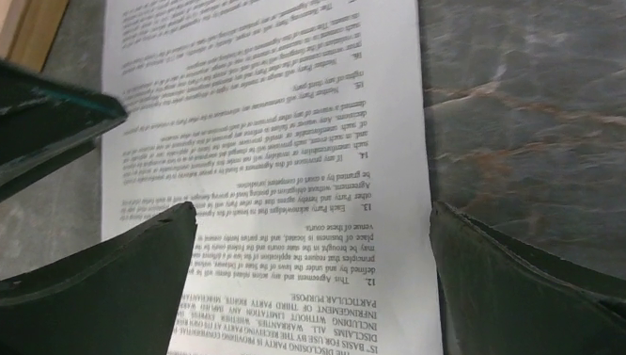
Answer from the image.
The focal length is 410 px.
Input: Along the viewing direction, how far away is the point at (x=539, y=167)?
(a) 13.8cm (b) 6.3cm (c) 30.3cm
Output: (a) 13.8cm
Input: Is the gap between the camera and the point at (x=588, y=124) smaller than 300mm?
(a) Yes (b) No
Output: (a) Yes
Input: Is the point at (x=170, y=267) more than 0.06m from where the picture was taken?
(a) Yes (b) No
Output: (a) Yes
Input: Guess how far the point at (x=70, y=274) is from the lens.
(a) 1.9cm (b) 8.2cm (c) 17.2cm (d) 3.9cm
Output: (b) 8.2cm
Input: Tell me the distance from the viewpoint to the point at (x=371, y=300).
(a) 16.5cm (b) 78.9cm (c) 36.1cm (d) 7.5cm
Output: (a) 16.5cm
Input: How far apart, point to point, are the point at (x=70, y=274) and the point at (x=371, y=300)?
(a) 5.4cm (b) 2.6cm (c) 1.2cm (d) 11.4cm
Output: (d) 11.4cm
